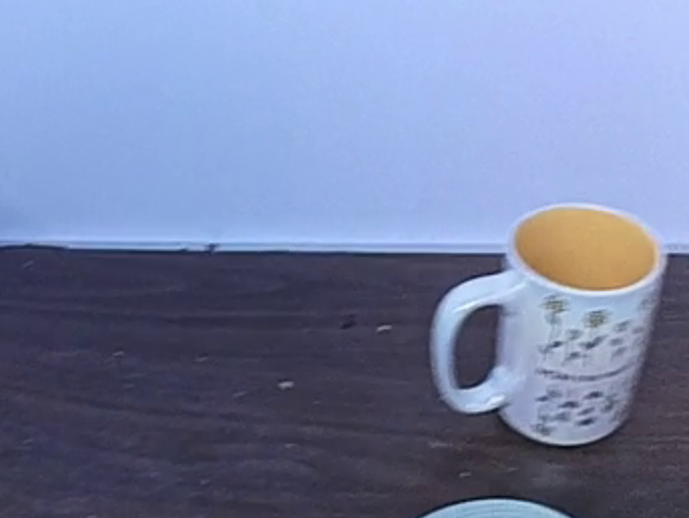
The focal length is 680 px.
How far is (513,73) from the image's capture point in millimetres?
510

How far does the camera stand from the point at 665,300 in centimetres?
49.1

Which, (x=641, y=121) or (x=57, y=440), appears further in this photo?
(x=641, y=121)

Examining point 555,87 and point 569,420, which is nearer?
point 569,420

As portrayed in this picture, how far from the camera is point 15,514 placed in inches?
14.46

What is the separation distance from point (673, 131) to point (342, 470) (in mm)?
375

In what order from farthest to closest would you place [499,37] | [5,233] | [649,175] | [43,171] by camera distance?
[5,233] → [43,171] → [649,175] → [499,37]

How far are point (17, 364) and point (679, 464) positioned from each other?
1.563 ft

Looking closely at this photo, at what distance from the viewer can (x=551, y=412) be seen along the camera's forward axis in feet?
1.216

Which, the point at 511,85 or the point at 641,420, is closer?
the point at 641,420

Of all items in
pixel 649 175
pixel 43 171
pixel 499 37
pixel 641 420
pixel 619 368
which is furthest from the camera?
pixel 43 171

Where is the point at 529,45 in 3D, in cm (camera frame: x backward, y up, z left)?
(-49.5, 16.2, -14.4)

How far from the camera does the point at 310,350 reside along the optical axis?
48.4 centimetres

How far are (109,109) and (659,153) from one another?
0.479 metres

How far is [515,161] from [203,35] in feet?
0.904

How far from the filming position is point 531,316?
0.344 meters

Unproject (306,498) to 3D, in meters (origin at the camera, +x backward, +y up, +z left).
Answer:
(-0.374, -0.137, 0.020)

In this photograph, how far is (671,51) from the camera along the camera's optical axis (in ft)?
1.566

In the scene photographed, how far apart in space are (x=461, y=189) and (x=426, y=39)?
5.24 inches

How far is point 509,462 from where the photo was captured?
0.384 m

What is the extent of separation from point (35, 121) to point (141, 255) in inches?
6.60

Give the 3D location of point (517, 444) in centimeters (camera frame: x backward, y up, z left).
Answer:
(-39.4, -11.2, -10.6)

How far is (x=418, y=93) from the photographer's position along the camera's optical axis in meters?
0.531
